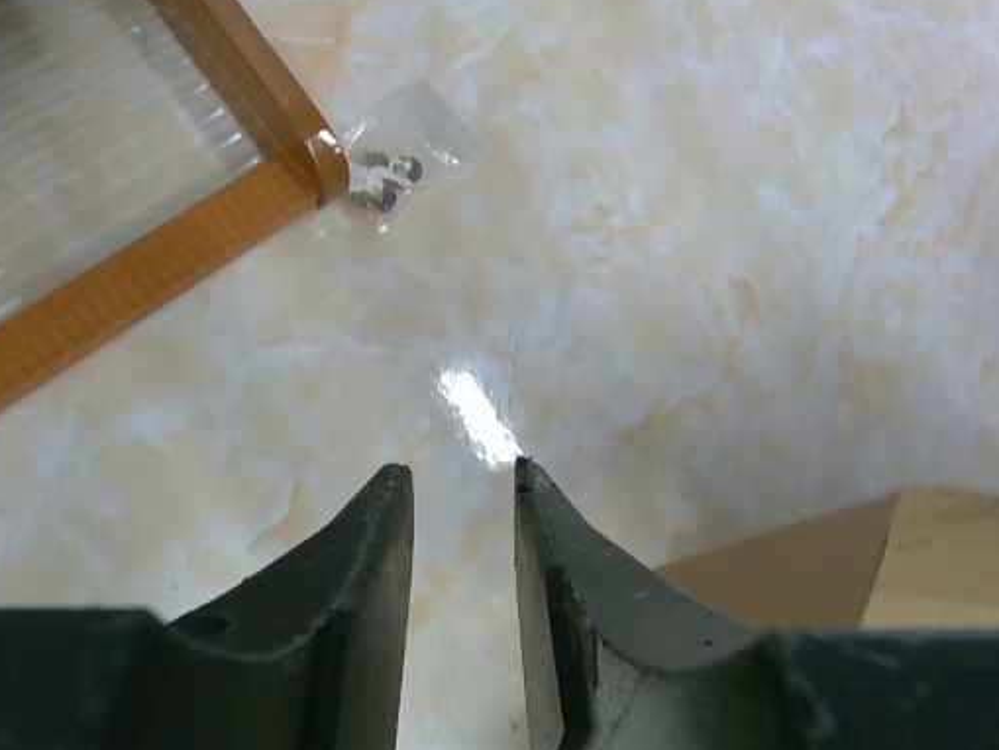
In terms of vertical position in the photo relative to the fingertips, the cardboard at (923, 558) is further down.
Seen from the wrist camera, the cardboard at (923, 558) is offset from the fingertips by 110 mm to the right.
